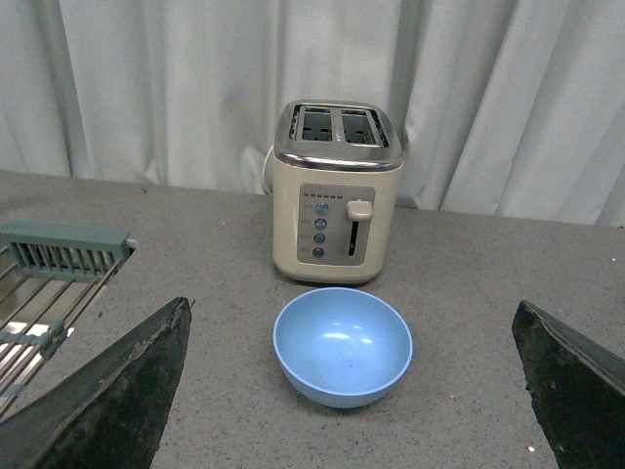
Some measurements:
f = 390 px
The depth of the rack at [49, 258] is 614mm.
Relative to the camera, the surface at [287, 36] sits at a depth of 590mm.
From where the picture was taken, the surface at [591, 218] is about 706mm away.
